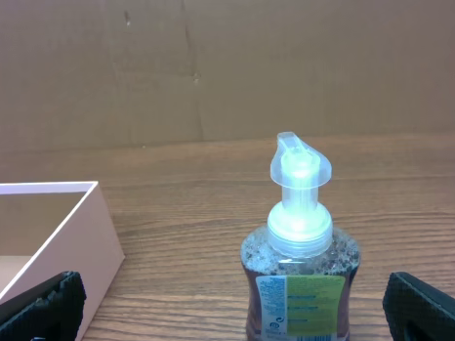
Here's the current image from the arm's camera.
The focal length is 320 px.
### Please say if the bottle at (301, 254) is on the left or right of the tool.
Right.

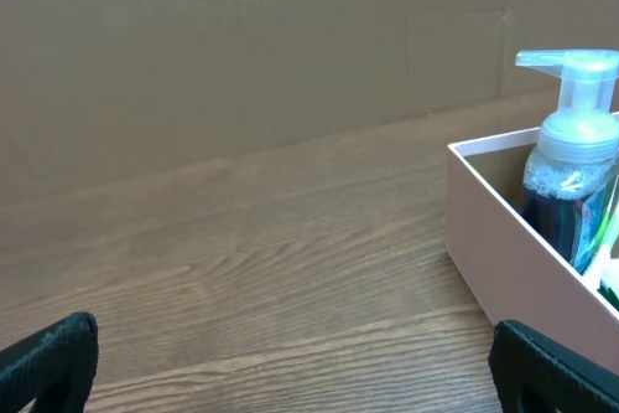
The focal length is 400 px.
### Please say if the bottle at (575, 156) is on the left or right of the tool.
Right.

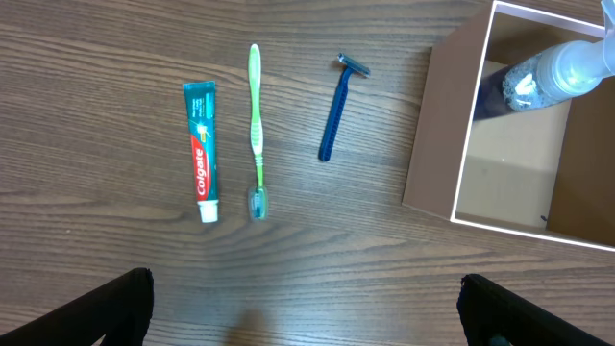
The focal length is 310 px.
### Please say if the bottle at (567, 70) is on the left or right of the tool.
Right.

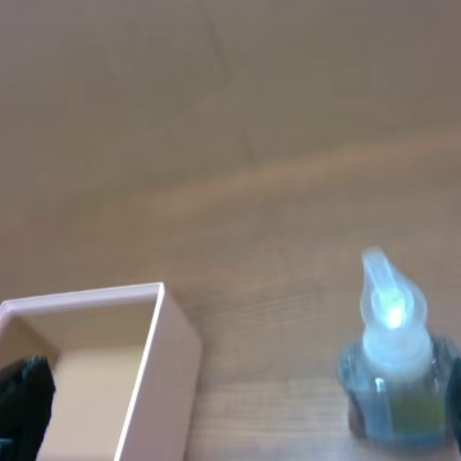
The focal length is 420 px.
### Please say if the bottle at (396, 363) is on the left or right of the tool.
Right.

